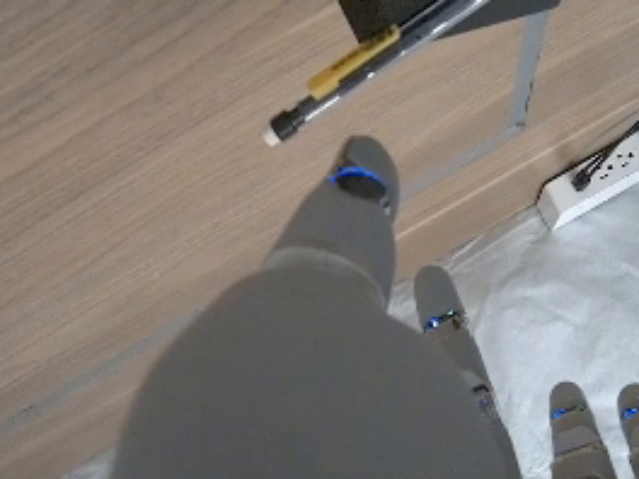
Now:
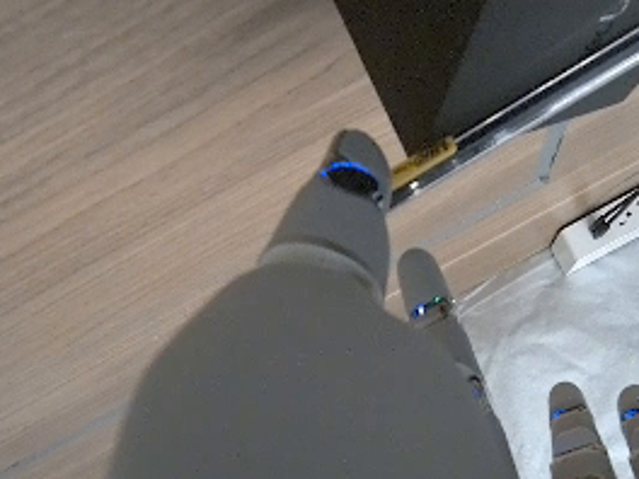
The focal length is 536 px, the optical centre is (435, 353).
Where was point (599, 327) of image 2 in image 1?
[583, 279]
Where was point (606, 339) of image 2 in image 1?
[590, 291]
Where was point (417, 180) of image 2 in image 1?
[368, 64]
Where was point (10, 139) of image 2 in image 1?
[21, 49]
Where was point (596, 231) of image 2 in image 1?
[578, 184]
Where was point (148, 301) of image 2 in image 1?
[148, 232]
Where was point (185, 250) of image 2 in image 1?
[179, 179]
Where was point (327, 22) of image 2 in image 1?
out of view
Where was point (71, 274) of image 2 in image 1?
[76, 197]
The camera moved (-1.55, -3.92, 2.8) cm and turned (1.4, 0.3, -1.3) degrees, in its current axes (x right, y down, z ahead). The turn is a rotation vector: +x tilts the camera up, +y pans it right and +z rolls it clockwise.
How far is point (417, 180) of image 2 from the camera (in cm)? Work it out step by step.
Match in image 1: (368, 64)
Lens distortion: small, but non-square pixels can throw off triangulation
Depth by eye: about 15.2 cm
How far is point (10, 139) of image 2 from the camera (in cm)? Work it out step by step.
Match in image 1: (21, 49)
Lens distortion: small, but non-square pixels can throw off triangulation
Depth by eye: about 17.6 cm
